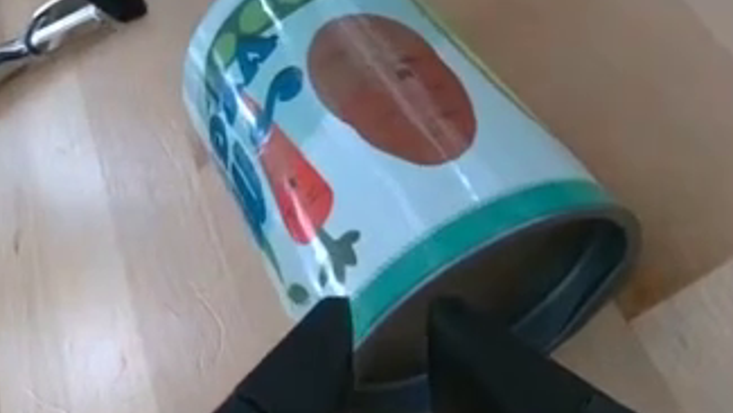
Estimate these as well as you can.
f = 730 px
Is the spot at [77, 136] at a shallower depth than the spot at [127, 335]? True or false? false
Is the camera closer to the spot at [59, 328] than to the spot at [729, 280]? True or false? false
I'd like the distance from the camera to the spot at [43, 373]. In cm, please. 27.7 centimeters
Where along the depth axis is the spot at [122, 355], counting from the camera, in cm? 24.8 centimeters
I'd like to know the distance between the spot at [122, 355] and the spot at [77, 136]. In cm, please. 10.0 centimeters
